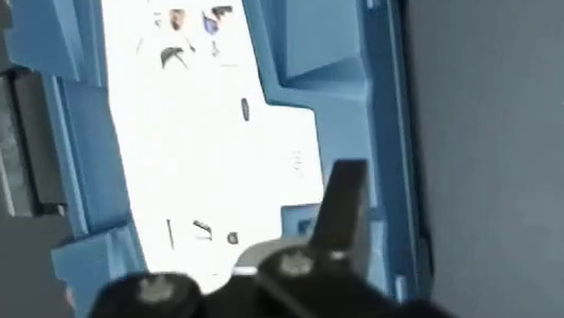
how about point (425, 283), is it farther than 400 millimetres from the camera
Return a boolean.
true

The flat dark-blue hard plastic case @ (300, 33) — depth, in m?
0.508 metres

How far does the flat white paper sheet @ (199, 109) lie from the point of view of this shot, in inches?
22.0 inches

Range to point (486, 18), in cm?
54.4 centimetres

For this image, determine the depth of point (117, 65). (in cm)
57.4 centimetres

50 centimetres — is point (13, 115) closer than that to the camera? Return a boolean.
false

